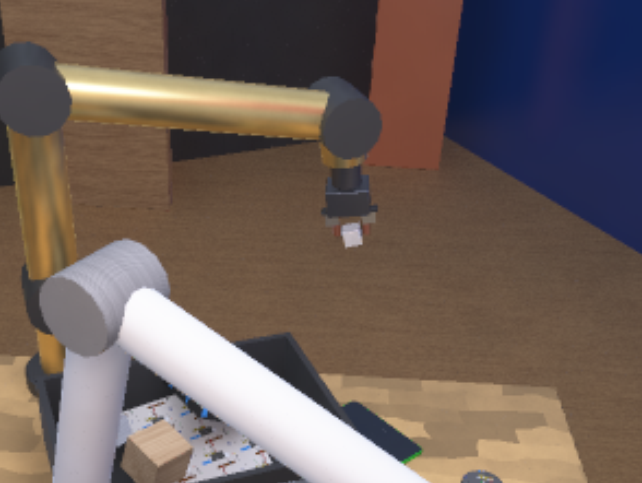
> In terms of distance to the camera, which is greater: the block at column 156, row 457 or the surface at column 162, row 296?
block at column 156, row 457
> Depth to the surface at column 51, row 379, please. I need it in cm. Number only.
127.9
> How far away from the viewer does the surface at column 282, row 359 sit, in cm? Number only.
143.4
> Is the surface at column 53, row 442 out past 200 cm from the camera? Reply YES or NO.
NO
> Give the depth of the surface at column 199, row 449 relative to the camera. I need it in cm. Number only.
122.6
